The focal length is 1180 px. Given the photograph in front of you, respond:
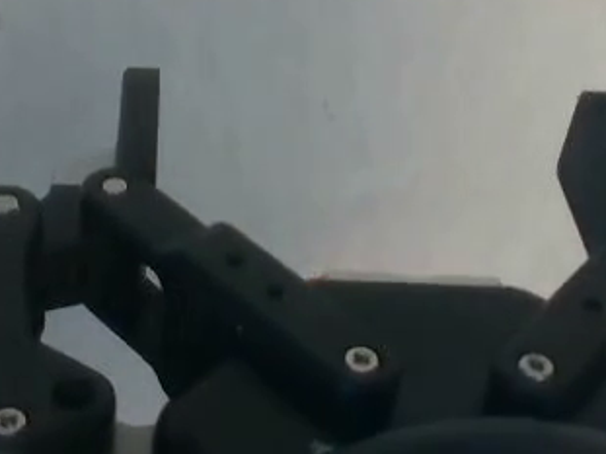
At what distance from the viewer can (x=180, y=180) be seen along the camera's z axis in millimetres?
387

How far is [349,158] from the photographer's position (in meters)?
0.389

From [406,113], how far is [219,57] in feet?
0.209

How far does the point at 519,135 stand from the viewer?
0.392 metres

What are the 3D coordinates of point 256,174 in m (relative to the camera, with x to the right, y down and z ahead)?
(-0.015, -0.017, 0.389)

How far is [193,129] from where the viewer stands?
1.230 ft

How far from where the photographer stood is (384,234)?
41.3cm

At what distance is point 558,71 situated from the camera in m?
0.377

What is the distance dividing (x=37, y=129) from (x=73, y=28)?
3.8cm

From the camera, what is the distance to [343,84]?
371 mm

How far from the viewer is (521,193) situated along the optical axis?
0.407 meters

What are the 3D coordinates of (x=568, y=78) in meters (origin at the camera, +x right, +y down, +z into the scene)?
(0.082, -0.046, 0.380)

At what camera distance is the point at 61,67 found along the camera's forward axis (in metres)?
0.355

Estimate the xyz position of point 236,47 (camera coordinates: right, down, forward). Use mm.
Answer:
(-20, -54, 358)
